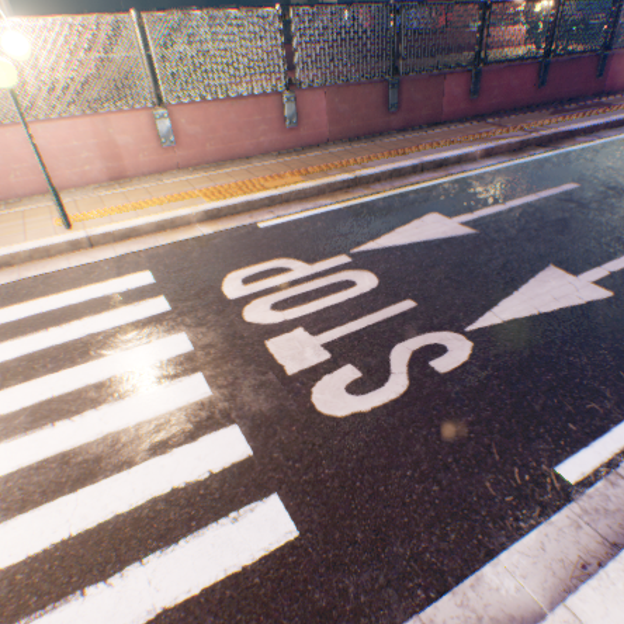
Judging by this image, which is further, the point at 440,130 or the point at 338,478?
the point at 440,130

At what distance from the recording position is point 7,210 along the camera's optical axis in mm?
7284

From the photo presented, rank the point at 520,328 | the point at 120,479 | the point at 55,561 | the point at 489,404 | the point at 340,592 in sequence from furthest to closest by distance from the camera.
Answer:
the point at 520,328
the point at 489,404
the point at 120,479
the point at 55,561
the point at 340,592

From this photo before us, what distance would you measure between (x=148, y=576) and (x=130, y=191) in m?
6.53

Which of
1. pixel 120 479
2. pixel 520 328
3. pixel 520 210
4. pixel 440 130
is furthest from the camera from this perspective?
pixel 440 130

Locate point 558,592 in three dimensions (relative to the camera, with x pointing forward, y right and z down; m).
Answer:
(2.12, 1.28, 1.46)

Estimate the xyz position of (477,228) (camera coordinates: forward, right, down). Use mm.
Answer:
(6089, 2287, -1135)

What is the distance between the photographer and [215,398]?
3.67m

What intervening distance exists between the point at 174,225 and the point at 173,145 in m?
2.22

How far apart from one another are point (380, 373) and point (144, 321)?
252 cm

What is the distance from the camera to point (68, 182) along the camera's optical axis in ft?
25.5

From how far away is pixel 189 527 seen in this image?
2709 millimetres

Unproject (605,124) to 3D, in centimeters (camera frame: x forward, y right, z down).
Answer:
(1001, 671, -426)

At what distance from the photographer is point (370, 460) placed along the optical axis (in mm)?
2987

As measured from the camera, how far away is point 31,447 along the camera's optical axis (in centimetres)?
341

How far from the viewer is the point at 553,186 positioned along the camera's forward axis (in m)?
7.29

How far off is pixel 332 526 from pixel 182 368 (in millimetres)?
2047

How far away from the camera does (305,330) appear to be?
14.3 feet

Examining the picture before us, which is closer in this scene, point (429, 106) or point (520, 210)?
point (520, 210)

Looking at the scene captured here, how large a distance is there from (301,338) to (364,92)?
23.0 feet

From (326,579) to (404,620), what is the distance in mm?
452

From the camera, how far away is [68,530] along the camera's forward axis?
2.79 meters

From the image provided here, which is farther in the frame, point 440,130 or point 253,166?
point 440,130
